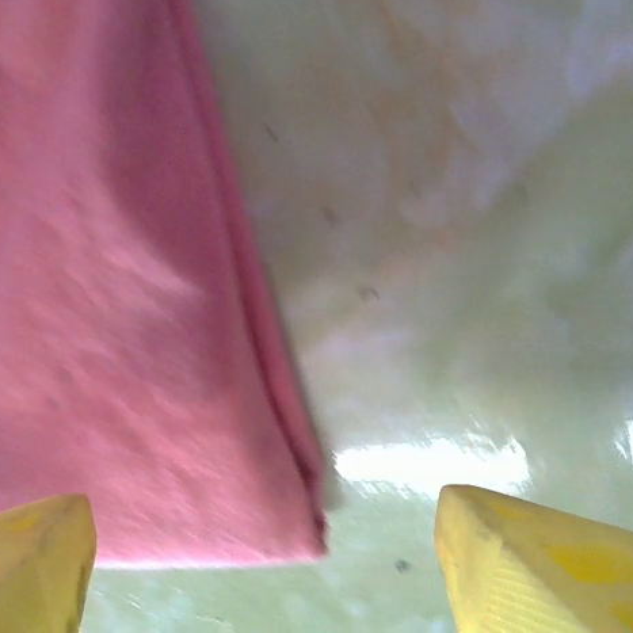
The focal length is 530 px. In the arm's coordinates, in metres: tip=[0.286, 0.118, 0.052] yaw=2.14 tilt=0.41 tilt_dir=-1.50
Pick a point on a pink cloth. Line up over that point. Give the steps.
Pink cloth: pixel (48, 320)
Going straight down, the gripper lands at: (322, 417)
Offset right in the picture ≈ -0.070 m
Offset up in the picture ≈ 0.024 m
Picture right, in the arm's axes = (cos(yaw), sin(yaw)) = (cos(2.14), sin(2.14)) = (-0.539, 0.842)
Picture up, in the arm's axes = (-sin(yaw), cos(yaw)) = (-0.842, -0.539)
Move = offset right × picture right + offset up × picture up = -0.070 × (-0.539, 0.842) + 0.024 × (-0.842, -0.539) = (0.018, -0.072) m
New position = tip + move = (0.286, 0.118) + (0.018, -0.072) = (0.304, 0.046) m
Distance to move = √(0.018² + (-0.072)²) = 0.074 m
Already lined up (within 0.02 m)? 0.074 ≥ 0.02, so no
